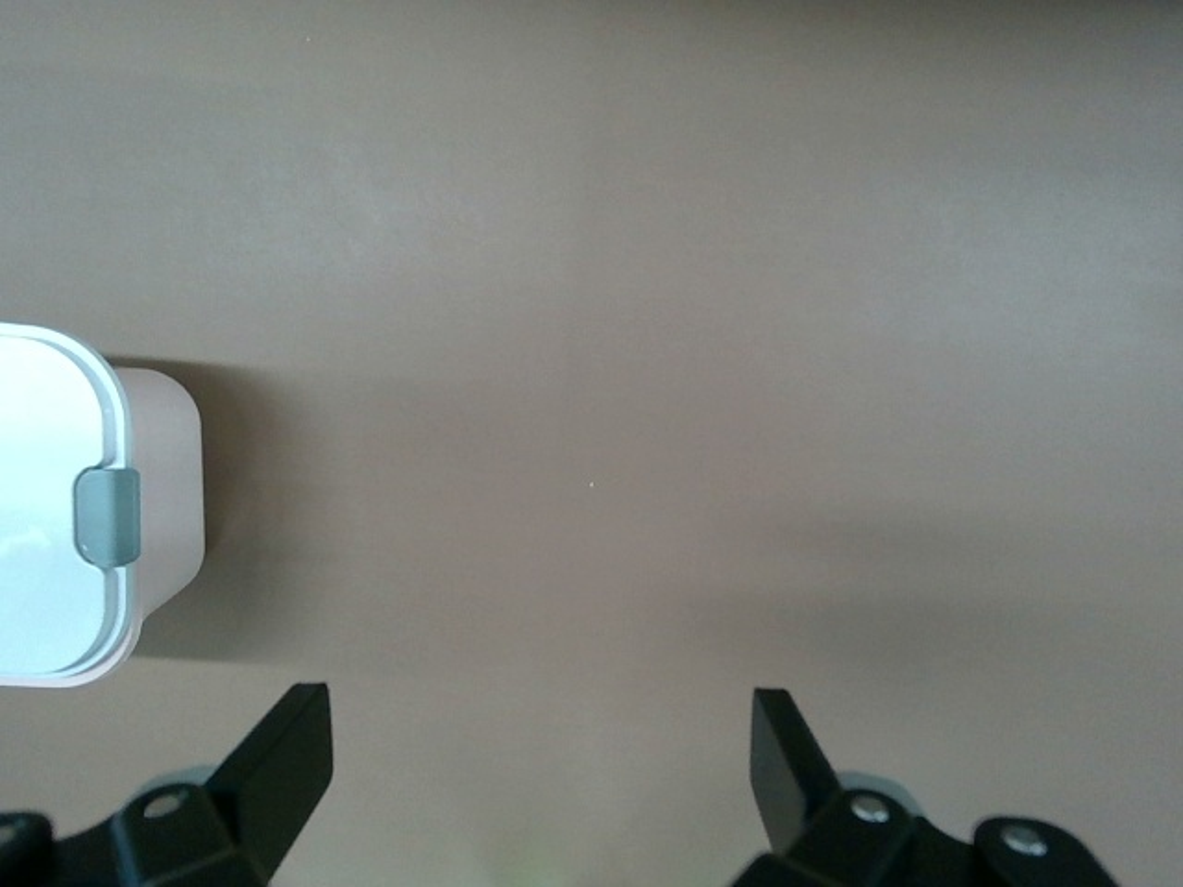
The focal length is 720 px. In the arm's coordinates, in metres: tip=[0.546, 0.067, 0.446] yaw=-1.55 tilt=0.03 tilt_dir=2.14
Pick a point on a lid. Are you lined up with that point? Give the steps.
Lid: at (67, 475)
Spot straight below the gripper: (593, 446)
Gap right in the image ≈ -0.338 m
Gap up in the image ≈ 0.006 m (measured in the arm's xy plane; from this camera angle, the point appears below the landing spot)
Image right, in the arm's axes = (cos(yaw), sin(yaw)) = (cos(-1.55), sin(-1.55)) = (0.021, -1.000)
Image up, in the arm's axes = (-sin(yaw), cos(yaw)) = (1.000, 0.021)
Move = gap right · image right + gap up · image up = -0.338 · (0.021, -1.000) + 0.006 · (1.000, 0.021) = (-0.001, 0.338) m
Goal = tip + move = (0.546, 0.067) + (-0.001, 0.338) = (0.545, 0.405) m
Distance to move = √((-0.001)² + 0.338²) = 0.338 m
Lined up (within 0.02 m)? 0.338 ≥ 0.02, so no
